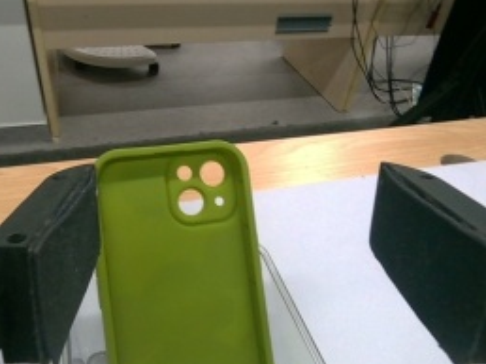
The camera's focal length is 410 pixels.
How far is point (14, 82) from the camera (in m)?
1.278
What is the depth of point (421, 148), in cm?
45.9
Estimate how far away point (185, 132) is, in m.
1.529
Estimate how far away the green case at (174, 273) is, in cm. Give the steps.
Actual span ≈ 7.4 cm
Opposite edges: (99, 283), (258, 262)
Apparent span = √((258 − 99)² + (283 − 262)²) = 160 px
Depth = focal length × actual span / apparent span = 410 × 7.4 / 160 = 19.0 cm
